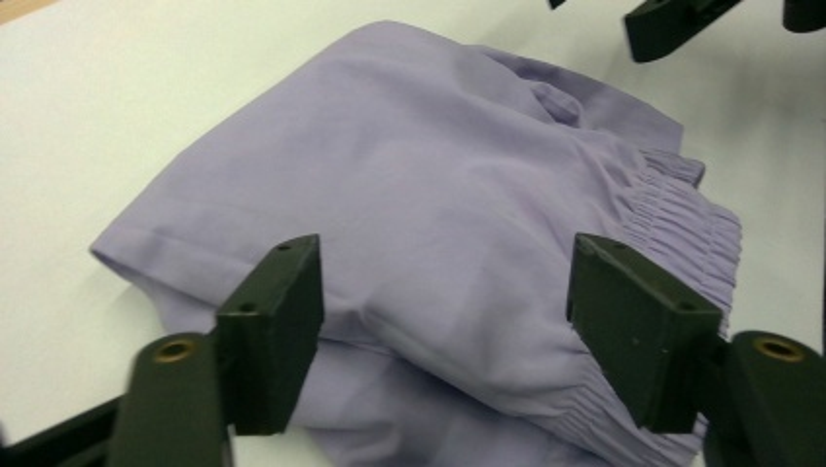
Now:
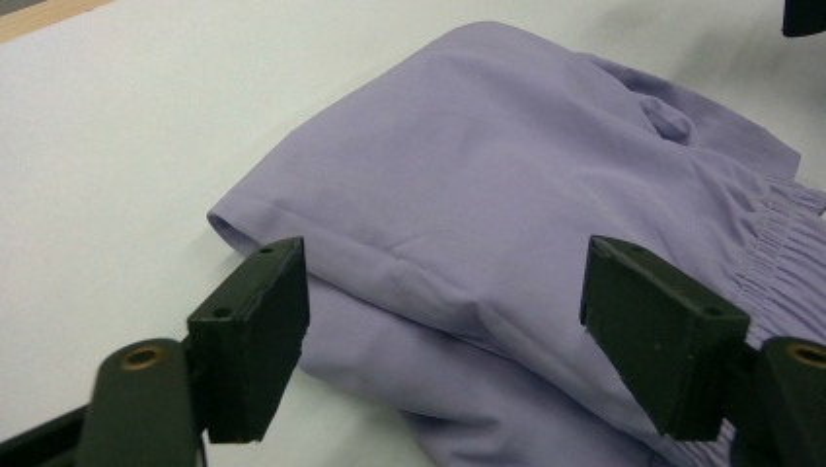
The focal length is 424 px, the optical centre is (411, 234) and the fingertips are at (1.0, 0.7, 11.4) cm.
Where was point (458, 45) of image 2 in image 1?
[351, 48]
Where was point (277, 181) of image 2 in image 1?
[160, 208]
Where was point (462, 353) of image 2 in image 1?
[354, 359]
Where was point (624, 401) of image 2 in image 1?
[507, 389]
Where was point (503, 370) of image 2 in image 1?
[395, 371]
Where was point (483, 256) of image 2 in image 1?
[368, 262]
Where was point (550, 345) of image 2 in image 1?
[430, 342]
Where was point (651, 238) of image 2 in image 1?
[536, 222]
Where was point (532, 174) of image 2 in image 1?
[425, 172]
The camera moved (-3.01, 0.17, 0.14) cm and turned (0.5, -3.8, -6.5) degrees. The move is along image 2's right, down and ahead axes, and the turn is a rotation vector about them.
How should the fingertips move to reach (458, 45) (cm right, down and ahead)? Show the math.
Match in image 1: (351, 48)
Lens distortion: small
Corrected for the turn = (351, 48) rotated by (-0.5, 3.8, 6.5) degrees = (401, 49)
Disparity in x = 401 − 458 = -57 px
Pixels from centre = 401 − 411 = -10 px
Depth = (focal length × move right − pixels from centre × move ahead) / disparity = (424 × (-3.01) − (-10) × 0.14) / (-57) = (-1276.24 − (-1.4)) / (-57) = -1274.84 / (-57) = 22.4 cm
Right of the camera = (x − centre x) × depth / focal length = (458 − 411) × 22.4 / 424 = 2.5 cm
Down from the camera = (y − centre y) × depth / focal length = (45 − 234) × 22.4 / 424 = -10.0 cm
From the fingertips = (right, down, depth) − fingertips = (2.5, -10.0, 22.4) − (1.0, 0.7, 11.4) = (1.5, -10.7, 11.0) cm
Would the fingertips close on that exact spot? no
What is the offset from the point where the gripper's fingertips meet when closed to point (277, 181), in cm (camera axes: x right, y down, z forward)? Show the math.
Match in image 1: (160, 208)
Lens distortion: small
Corrected for the turn = (160, 208) rotated by (-0.5, 3.8, 6.5) degrees = (201, 187)
Disparity in x = 201 − 277 = -76 px
Pixels from centre = 201 − 411 = -210 px
Depth = (focal length × move right − pixels from centre × move ahead) / disparity = (424 × (-3.01) − (-210) × 0.14) / (-76) = (-1276.24 − (-29.4)) / (-76) = -1246.84 / (-76) = 16.4 cm
Right of the camera = (x − centre x) × depth / focal length = (277 − 411) × 16.4 / 424 = -5.2 cm
Down from the camera = (y − centre y) × depth / focal length = (181 − 234) × 16.4 / 424 = -2.0 cm
From the fingertips = (right, down, depth) − fingertips = (-5.2, -2.0, 16.4) − (1.0, 0.7, 11.4) = (-6.2, -2.7, 5.0) cm
Would the fingertips close on that exact spot? no
